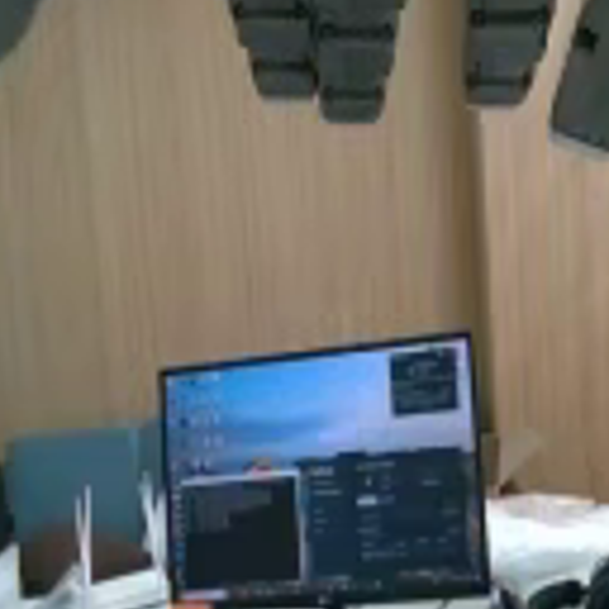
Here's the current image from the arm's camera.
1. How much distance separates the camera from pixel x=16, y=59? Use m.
Approx. 2.73 metres.
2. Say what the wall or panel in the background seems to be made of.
It seems to be made of wood or a wood-look laminate.
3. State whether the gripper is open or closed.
The gripper looks open, with its dark fingers spread apart along the top of the picture.
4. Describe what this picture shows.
A lit computer screen with several windows open stands among white clutter in front of a wood-grain panel, with dark gripper fingers hanging in from the top edge.
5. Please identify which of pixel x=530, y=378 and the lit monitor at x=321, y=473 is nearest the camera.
The lit monitor at x=321, y=473.
